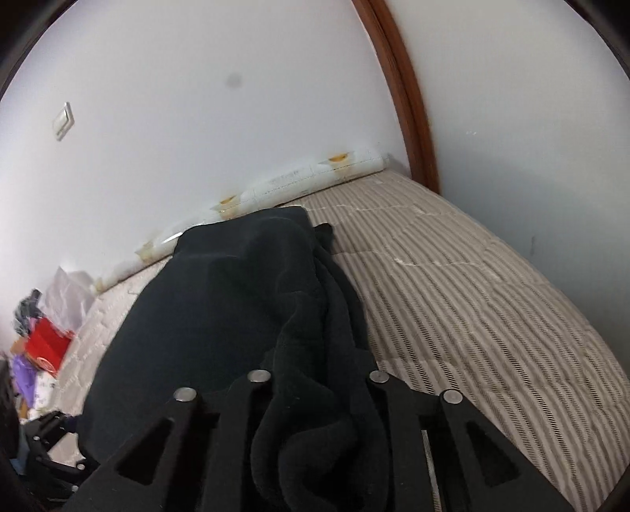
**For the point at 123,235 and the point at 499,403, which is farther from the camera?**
the point at 123,235

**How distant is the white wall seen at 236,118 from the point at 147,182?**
24.6 cm

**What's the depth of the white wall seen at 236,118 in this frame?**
40.4 cm

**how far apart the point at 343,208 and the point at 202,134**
33.0 cm

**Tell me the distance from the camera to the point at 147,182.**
42.3 cm

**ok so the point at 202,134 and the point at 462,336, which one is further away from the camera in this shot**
the point at 202,134

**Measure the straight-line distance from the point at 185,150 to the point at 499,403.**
60.2 cm

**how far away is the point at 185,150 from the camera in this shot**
41.3 cm

